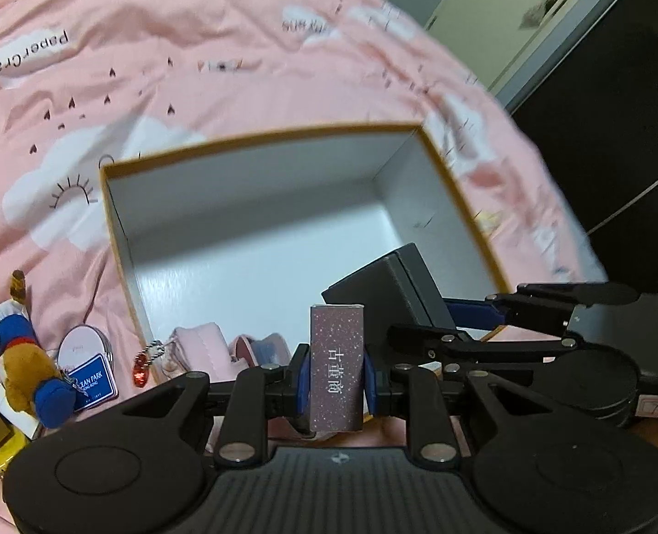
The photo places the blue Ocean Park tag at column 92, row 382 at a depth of 0.24 m.
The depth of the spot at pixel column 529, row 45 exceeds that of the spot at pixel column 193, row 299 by 1.16 m.
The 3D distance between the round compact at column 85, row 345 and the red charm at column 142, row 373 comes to 0.15 m.
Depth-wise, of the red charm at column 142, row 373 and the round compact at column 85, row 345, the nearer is the red charm.
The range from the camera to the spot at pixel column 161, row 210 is 0.27 m.
